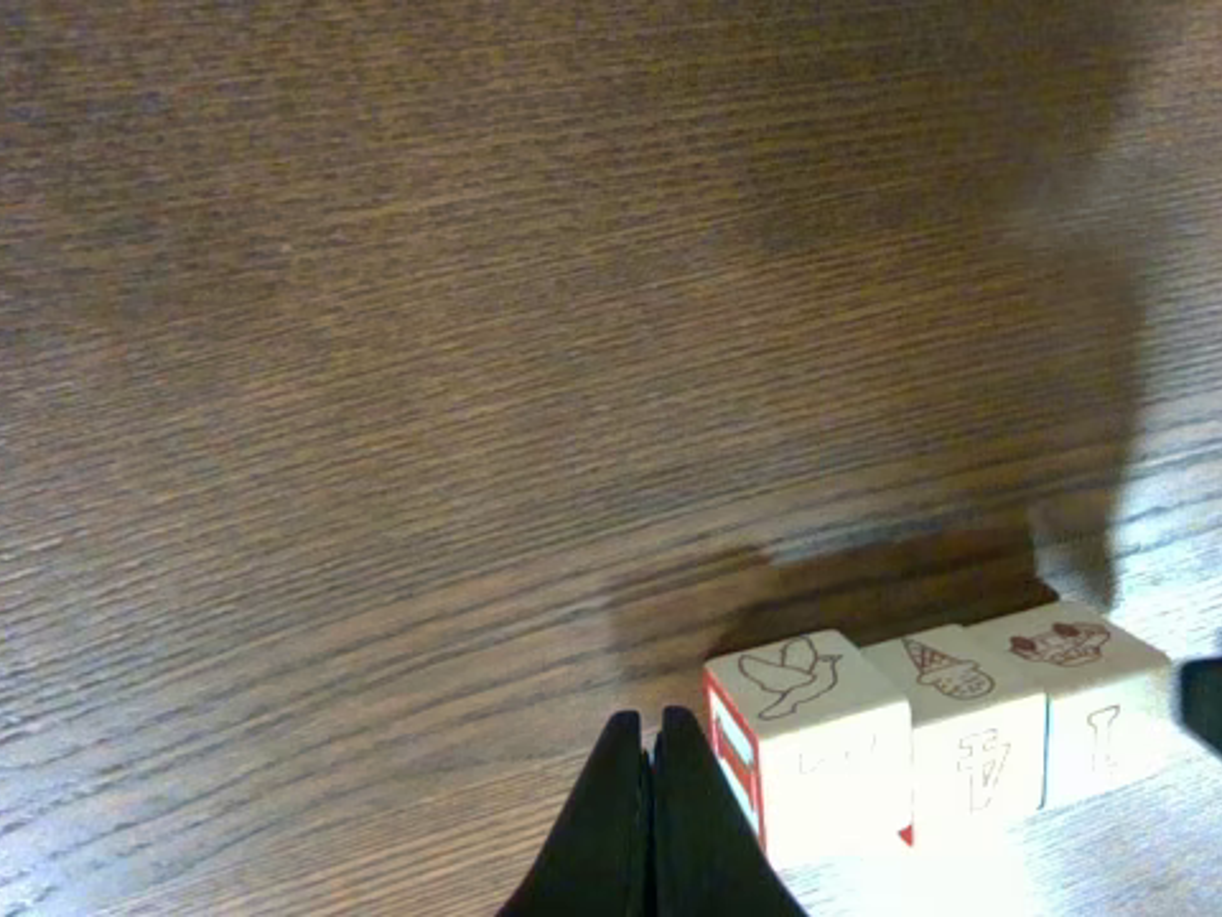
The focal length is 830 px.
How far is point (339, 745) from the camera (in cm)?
15.4
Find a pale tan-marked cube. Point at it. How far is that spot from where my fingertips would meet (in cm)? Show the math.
Where the fingertips would meet: pixel (650, 753), depth ≈ 9.5 cm
Pale tan-marked cube: pixel (976, 699), depth ≈ 16.0 cm
Forward = object depth - fingertip depth = 16.0 - 9.5 = 6.5 cm
Right of the fingertips ≈ 6.3 cm
Down from the fingertips ≈ 1.3 cm
Distance = √(forward² + right² + down²) = √(6.5² + 6.3² + 1.3²) = 9.1 cm
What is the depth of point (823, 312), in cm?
16.0
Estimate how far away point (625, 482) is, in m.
0.158
